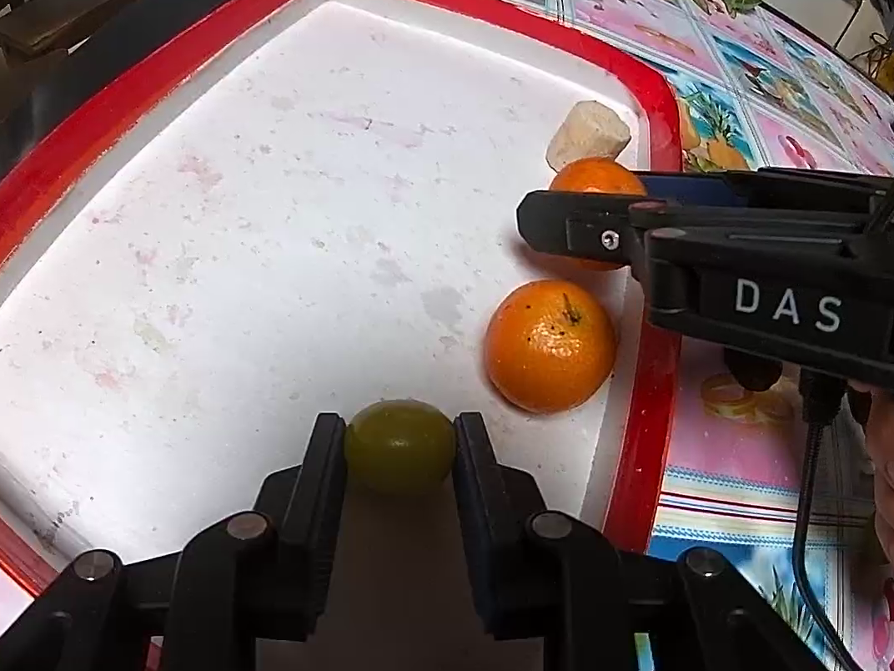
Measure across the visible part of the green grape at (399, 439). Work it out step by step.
Physical span ≈ 2.2 cm
Edges: (399, 400), (399, 496)
Span in pixels = 496 − 400 = 96 px
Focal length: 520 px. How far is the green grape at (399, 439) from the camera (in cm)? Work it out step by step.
Depth = focal length × physical span / span in pixels = 520 × 2.2 / 96 = 11.9 cm
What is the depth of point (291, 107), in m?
0.203
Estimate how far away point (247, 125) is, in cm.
19.4
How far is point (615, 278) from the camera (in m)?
0.176
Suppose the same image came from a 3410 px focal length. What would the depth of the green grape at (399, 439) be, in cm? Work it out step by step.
Depth = focal length × physical span / span in pixels = 3410 × 2.2 / 96 = 78.1 cm
